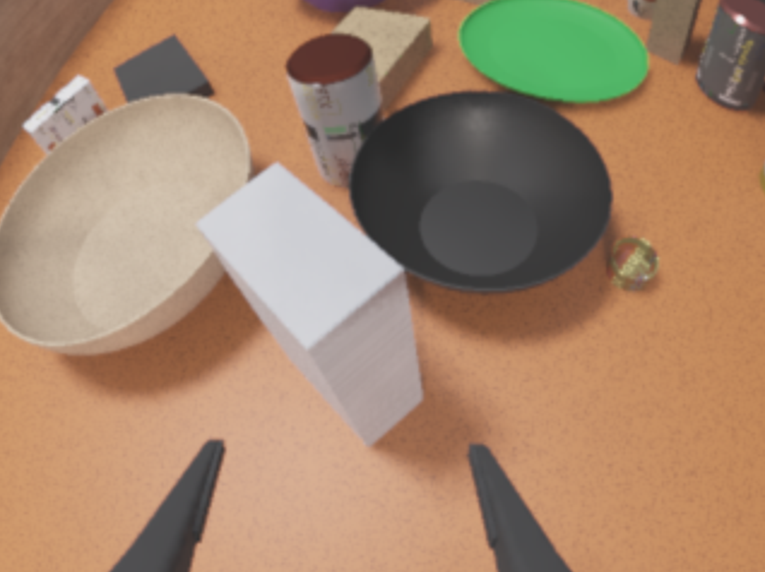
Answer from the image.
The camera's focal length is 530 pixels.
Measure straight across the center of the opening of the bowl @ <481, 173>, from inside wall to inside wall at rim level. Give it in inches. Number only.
7.3
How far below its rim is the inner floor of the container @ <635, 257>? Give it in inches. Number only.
0.6
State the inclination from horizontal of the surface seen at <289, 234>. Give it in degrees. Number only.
0
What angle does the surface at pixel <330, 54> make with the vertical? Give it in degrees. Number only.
90
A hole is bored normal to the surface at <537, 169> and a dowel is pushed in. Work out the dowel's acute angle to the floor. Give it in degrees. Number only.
44
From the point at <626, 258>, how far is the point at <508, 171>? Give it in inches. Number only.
4.7
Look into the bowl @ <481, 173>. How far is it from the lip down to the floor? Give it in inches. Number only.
2.4
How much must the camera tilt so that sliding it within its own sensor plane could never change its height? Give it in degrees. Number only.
31
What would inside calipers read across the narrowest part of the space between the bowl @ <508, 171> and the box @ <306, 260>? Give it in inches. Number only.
1.4
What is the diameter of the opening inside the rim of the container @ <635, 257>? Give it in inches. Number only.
1.4
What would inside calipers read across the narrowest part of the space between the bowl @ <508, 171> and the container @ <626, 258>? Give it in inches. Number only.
1.1
